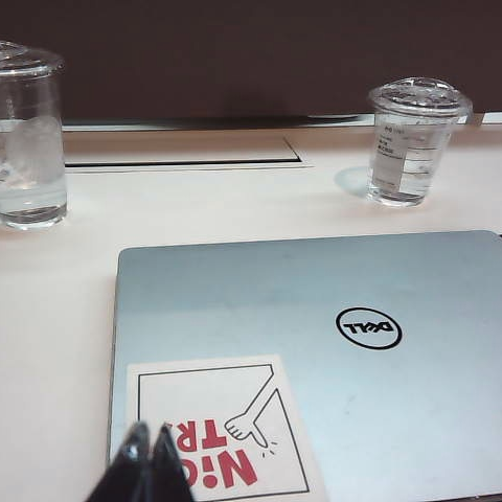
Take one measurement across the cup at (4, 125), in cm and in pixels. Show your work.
True size: about 16.3 cm
Edges: (3, 41), (7, 225)
Size in the image = sqrt((7 - 3)^2 + (225 - 41)^2) = 184 px
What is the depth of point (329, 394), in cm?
26.9
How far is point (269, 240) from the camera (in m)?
0.445
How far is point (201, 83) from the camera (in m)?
0.673
